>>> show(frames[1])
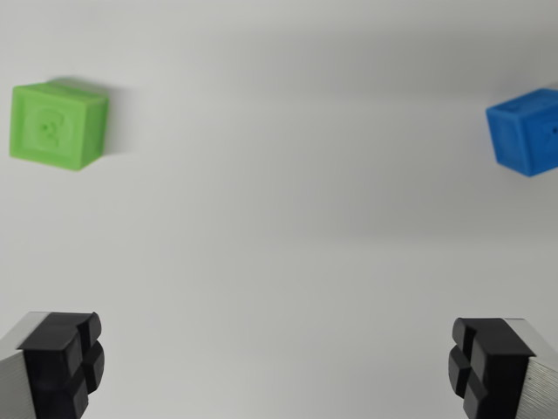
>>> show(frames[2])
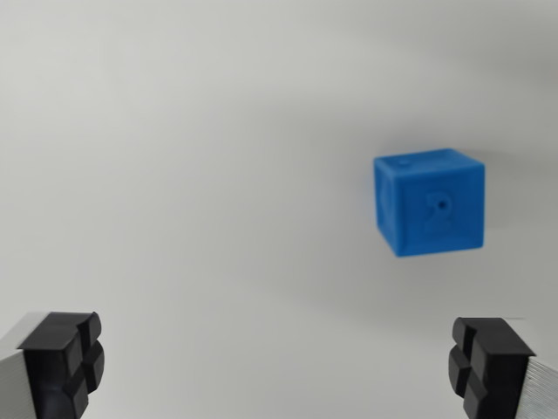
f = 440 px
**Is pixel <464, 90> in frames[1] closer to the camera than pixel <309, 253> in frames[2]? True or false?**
False

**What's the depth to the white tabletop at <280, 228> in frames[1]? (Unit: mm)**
About 431 mm

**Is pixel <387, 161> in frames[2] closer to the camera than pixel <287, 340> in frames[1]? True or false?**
True

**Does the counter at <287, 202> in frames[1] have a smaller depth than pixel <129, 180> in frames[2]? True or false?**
False

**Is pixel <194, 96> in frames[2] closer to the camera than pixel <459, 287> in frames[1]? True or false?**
True

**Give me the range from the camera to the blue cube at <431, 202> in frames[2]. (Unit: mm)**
About 270 mm

